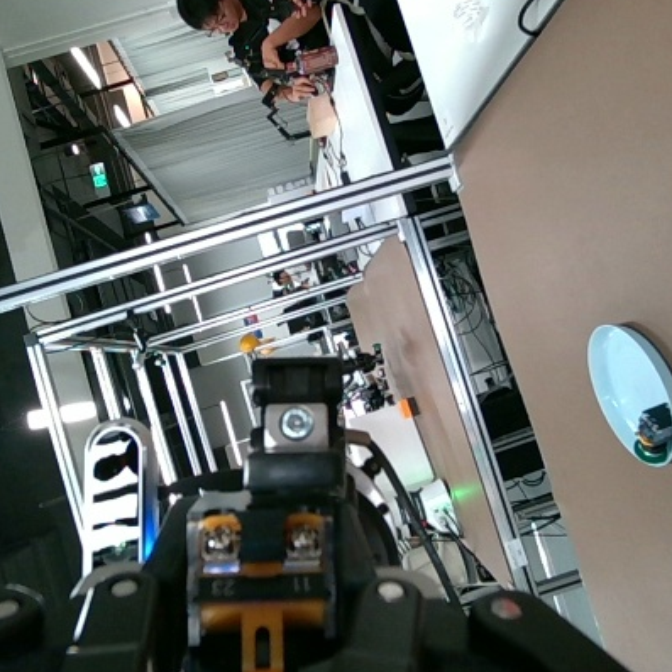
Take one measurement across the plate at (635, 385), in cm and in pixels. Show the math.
Physical span ~ 17.5 cm
Edge pixels: (610, 325), (665, 464)
Span in pixels = sqrt((665 - 610)**2 + (464 - 325)**2) = 149 px
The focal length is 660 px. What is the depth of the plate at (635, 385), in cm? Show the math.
Depth = focal length * physical span / span in pixels = 660 * 17.5 / 149 = 77.5 cm
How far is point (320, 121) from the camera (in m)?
2.656
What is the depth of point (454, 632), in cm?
11.0
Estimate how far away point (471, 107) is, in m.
1.103
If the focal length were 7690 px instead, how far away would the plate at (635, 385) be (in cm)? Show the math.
Depth = focal length * physical span / span in pixels = 7690 * 17.5 / 149 = 903.2 cm
